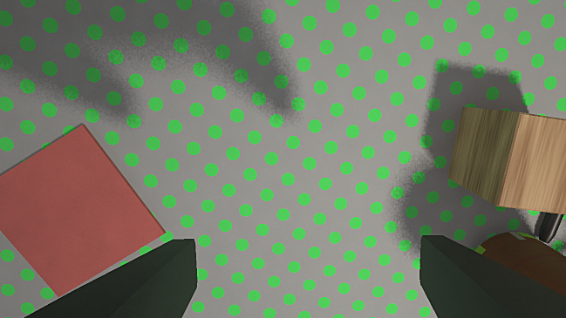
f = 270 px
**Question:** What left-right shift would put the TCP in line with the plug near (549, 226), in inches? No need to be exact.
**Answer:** 7 to the right

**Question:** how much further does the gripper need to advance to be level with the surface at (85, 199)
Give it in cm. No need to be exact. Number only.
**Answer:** 9

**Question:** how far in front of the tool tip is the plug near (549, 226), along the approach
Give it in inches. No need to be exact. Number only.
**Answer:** 4

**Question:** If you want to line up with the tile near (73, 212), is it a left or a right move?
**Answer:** left

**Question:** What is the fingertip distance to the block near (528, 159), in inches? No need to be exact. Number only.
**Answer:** 5

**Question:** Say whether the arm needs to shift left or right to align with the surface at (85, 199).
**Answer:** left

